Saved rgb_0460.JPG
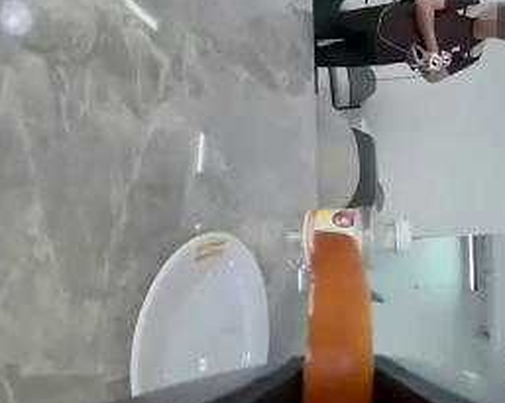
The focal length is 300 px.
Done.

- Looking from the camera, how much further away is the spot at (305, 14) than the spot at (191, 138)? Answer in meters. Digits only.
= 0.275
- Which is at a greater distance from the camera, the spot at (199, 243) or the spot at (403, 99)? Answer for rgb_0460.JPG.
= spot at (403, 99)
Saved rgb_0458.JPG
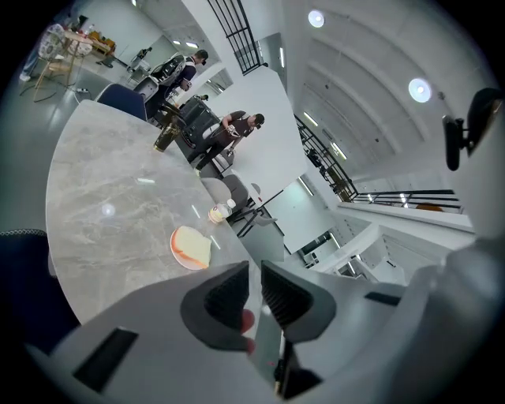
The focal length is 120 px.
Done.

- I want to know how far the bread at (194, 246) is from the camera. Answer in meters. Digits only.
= 0.351
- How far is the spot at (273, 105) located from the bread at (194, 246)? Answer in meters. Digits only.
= 3.777
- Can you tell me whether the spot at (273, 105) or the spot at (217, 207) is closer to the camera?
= spot at (217, 207)
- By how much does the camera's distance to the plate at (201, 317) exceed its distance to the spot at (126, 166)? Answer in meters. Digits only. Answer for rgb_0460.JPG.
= 0.030
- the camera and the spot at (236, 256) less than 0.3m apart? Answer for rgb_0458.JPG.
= No.
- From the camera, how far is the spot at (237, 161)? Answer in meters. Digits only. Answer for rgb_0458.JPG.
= 3.012
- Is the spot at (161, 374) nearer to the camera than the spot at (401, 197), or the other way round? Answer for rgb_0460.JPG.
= spot at (161, 374)
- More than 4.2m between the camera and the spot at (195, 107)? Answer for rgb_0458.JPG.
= No.
